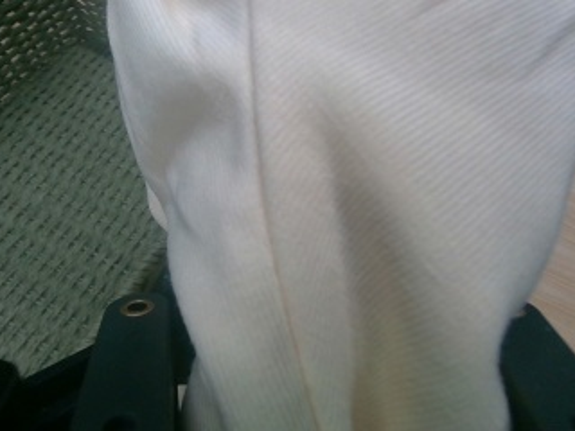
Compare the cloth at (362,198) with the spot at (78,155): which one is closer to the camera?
Going with the cloth at (362,198).

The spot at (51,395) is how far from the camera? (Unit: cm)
It's 6.8cm away.

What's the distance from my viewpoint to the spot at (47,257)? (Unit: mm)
It's roughly 285mm from the lens.

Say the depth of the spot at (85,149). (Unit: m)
The camera is 0.332m from the spot at (85,149).

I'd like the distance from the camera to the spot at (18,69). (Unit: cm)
Maybe 34.3cm.

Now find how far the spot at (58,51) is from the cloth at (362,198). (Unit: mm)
Around 428mm.

